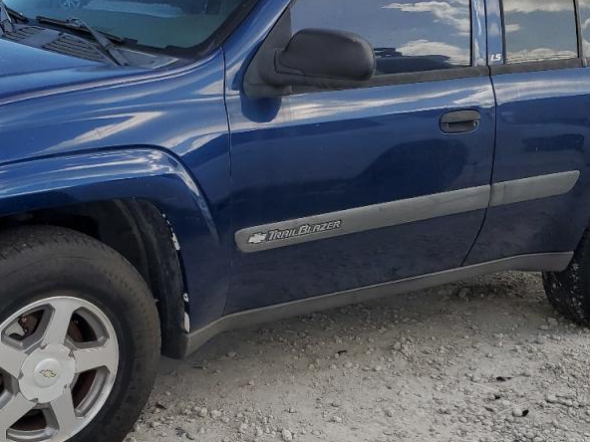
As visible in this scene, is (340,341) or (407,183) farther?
(340,341)

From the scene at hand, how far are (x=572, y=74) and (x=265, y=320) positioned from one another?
1718 mm

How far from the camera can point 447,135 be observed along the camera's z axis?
369cm

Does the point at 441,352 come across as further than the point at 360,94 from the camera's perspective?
Yes

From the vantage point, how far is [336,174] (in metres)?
3.38

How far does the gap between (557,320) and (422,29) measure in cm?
190

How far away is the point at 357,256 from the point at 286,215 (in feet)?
1.39

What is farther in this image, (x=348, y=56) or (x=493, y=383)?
(x=493, y=383)

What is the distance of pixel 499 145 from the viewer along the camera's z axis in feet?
12.8

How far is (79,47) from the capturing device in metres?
3.28

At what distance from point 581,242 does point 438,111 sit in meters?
1.25

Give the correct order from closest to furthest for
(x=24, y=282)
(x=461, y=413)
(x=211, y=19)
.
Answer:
(x=24, y=282)
(x=211, y=19)
(x=461, y=413)

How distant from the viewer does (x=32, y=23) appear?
144 inches

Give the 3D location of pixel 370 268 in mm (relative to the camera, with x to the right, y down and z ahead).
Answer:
(271, 172, 3680)

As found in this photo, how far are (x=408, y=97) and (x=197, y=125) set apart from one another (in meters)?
0.90

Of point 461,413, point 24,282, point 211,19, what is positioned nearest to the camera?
point 24,282

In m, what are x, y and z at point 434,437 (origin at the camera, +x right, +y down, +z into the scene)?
(0.50, 0.78, 3.66)

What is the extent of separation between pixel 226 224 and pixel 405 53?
38.5 inches

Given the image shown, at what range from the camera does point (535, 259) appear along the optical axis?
4.37m

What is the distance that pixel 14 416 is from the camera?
9.31ft

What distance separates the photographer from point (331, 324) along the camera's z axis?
4.57m

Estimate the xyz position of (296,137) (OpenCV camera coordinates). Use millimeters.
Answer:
(3, -270, 3252)

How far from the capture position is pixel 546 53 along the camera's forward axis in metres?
4.12
